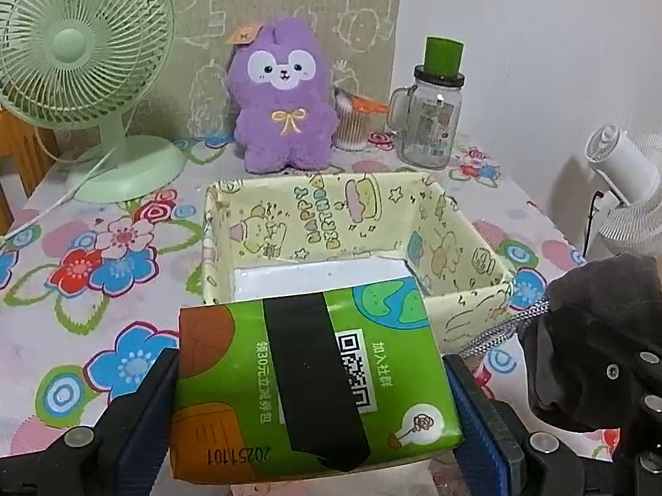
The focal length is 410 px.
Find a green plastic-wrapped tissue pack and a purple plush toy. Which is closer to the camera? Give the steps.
Green plastic-wrapped tissue pack: at (313, 382), depth ~ 9.8 cm
Purple plush toy: at (283, 100), depth ~ 50.5 cm
Comparison: 9.8 < 50.5
Answer: green plastic-wrapped tissue pack
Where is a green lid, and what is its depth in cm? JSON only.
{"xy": [444, 56], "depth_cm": 48.6}
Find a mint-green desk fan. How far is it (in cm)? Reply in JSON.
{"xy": [75, 46], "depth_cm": 31.6}
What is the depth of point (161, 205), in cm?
47.7
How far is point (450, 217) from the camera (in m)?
0.314
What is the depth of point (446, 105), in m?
0.518
